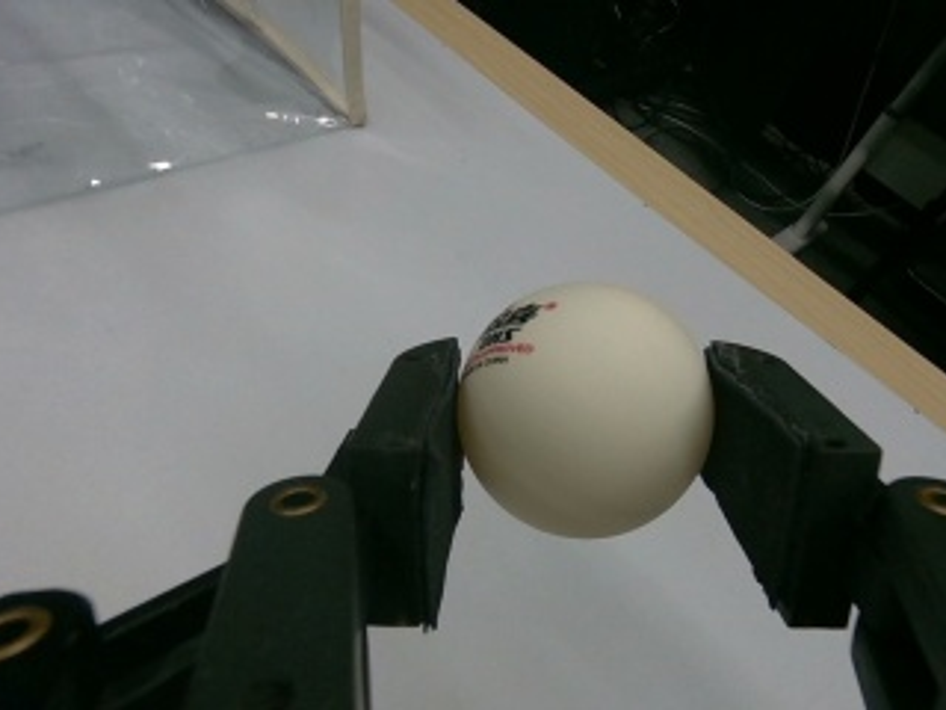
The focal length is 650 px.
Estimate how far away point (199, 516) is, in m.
0.22
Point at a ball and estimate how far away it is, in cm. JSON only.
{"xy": [586, 409], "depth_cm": 8.5}
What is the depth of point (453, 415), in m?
0.09
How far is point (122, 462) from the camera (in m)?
0.22
